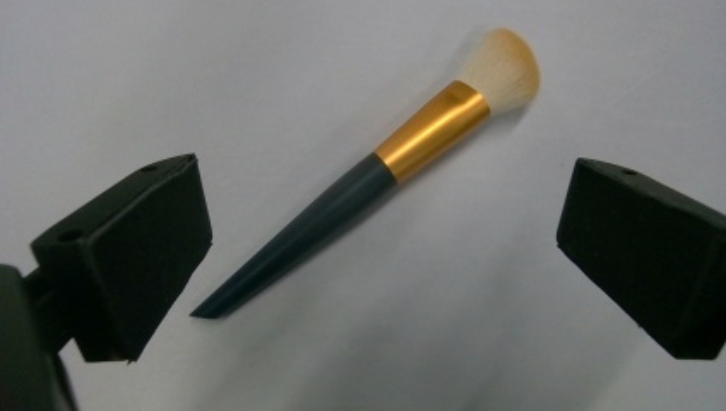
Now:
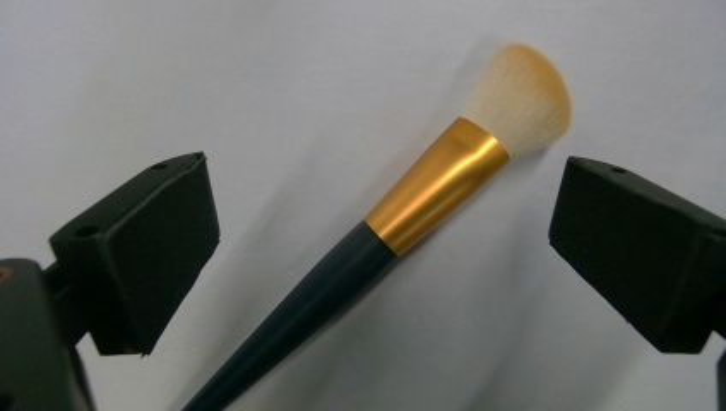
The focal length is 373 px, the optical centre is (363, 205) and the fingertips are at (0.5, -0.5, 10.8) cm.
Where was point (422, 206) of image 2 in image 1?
[421, 141]
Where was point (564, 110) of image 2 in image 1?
[533, 74]
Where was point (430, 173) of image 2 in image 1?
[429, 117]
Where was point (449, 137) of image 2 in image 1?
[445, 93]
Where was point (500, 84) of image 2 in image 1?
[487, 55]
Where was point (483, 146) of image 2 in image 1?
[471, 99]
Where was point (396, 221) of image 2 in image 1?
[400, 151]
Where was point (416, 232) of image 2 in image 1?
[416, 162]
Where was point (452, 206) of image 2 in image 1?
[447, 143]
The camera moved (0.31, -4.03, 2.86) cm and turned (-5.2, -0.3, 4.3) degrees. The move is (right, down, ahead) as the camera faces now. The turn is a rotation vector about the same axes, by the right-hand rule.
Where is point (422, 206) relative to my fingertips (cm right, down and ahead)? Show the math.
Match in image 1: (421, 141)
Lens distortion: small
Corrected for the turn = (421, 141) rotated by (5.2, 0.3, -4.3) degrees = (418, 101)
Shift in y = 101 − 206 = -105 px
Pixels from centre = 101 − 205 = -104 px
Depth = (focal length × move down − pixels from centre × move ahead) / shift = (373 × (-4.03) − (-104) × 2.86) / (-105) = (-1503.19 − (-297.44)) / (-105) = -1205.75 / (-105) = 11.5 cm
Right of the camera = (x − centre x) × depth / focal length = (422 − 363) × 11.5 / 373 = 1.8 cm
Down from the camera = (y − centre y) × depth / focal length = (206 − 205) × 11.5 / 373 = 0.0 cm
From the fingertips = (right, down, depth) − fingertips = (1.8, 0.0, 11.5) − (0.5, -0.5, 10.8) = (1.3, 0.5, 0.7) cm
If I closed now, would that point be between the fingertips? yes
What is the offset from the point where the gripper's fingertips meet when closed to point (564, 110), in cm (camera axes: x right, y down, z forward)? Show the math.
Match in image 1: (533, 74)
Lens distortion: small
Corrected for the turn = (533, 74) rotated by (5.2, 0.3, -4.3) degrees = (530, 21)
Shift in y = 21 − 110 = -89 px
Pixels from centre = 21 − 205 = -184 px
Depth = (focal length × move down − pixels from centre × move ahead) / shift = (373 × (-4.03) − (-184) × 2.86) / (-89) = (-1503.19 − (-526.24)) / (-89) = -976.95 / (-89) = 11.0 cm
Right of the camera = (x − centre x) × depth / focal length = (564 − 363) × 11.0 / 373 = 5.9 cm
Down from the camera = (y − centre y) × depth / focal length = (110 − 205) × 11.0 / 373 = -2.8 cm
From the fingertips = (right, down, depth) − fingertips = (5.9, -2.8, 11.0) − (0.5, -0.5, 10.8) = (5.4, -2.3, 0.2) cm
If I closed now, would that point be between the fingertips? no
